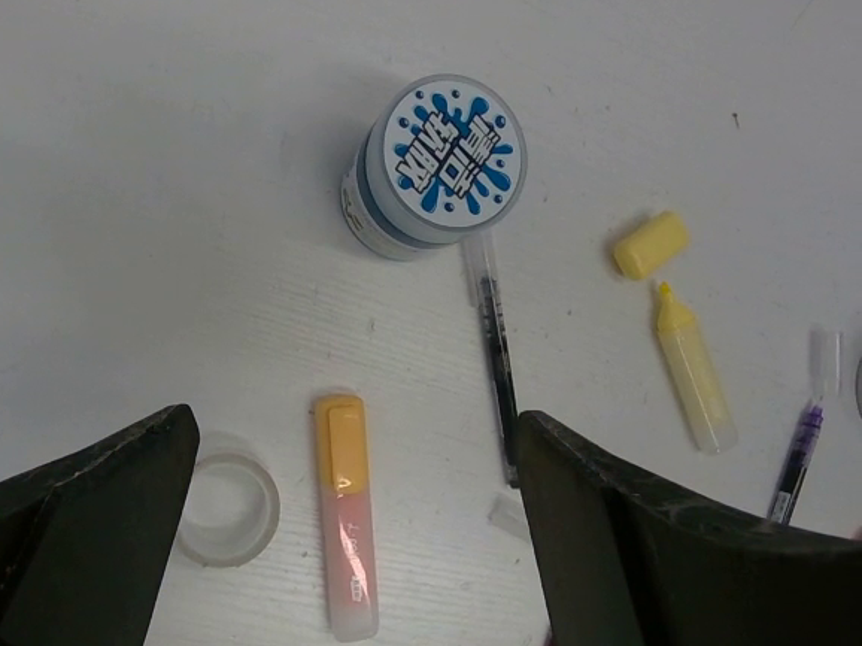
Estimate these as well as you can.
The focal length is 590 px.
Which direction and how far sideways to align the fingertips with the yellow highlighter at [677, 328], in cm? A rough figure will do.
18 to the right

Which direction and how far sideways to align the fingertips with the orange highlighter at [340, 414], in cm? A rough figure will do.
1 to the left

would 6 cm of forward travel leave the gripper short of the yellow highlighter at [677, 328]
Yes

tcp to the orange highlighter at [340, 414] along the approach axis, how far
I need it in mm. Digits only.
71

